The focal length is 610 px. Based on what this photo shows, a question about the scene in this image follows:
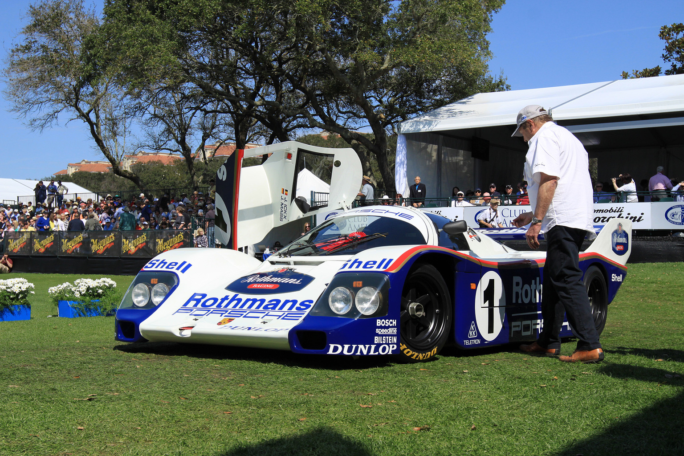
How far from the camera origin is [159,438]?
8.10 ft

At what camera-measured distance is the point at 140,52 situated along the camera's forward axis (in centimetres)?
1977

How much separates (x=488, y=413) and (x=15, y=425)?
209 cm

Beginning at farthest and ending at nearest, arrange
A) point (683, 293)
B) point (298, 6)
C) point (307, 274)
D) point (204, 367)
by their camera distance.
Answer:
point (298, 6), point (683, 293), point (307, 274), point (204, 367)

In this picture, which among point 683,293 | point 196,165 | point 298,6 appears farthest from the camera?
point 196,165

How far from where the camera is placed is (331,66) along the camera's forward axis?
20.8 meters

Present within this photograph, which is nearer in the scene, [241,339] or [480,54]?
[241,339]

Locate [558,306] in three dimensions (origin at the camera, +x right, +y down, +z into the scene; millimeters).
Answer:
(1633, 590, 4605)

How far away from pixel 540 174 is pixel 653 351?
63.8 inches

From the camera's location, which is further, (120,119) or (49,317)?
(120,119)

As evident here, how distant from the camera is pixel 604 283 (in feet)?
18.8

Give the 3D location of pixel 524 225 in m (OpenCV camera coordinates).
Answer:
(1.39, -0.02, 4.65)

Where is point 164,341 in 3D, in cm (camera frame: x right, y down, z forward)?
(-150, 96, 514)

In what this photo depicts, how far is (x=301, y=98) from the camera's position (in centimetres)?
2902

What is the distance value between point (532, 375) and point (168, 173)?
249 feet

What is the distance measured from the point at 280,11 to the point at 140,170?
6220cm

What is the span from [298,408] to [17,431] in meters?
1.20

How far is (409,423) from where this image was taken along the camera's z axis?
2.72 metres

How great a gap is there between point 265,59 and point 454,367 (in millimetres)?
20754

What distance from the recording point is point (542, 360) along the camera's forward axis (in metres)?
4.35

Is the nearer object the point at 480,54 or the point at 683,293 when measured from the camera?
the point at 683,293

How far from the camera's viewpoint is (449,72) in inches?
988

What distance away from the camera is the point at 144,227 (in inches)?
773
